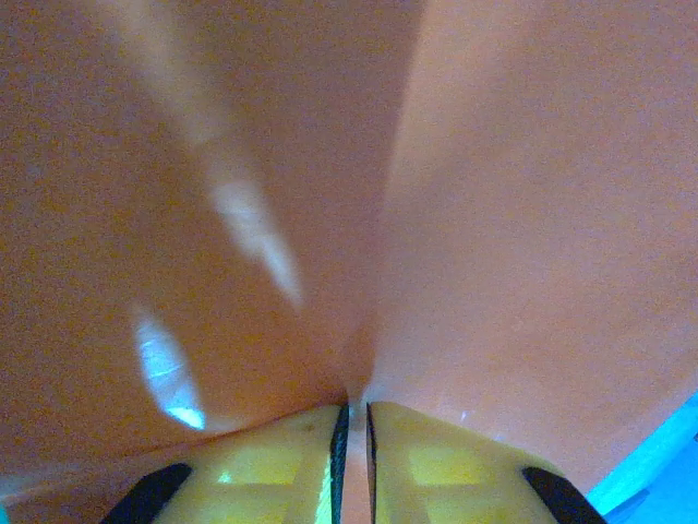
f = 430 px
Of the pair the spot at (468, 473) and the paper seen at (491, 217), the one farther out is the paper seen at (491, 217).
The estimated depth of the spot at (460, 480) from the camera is 2.5 inches.
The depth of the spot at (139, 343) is 2.4 inches.
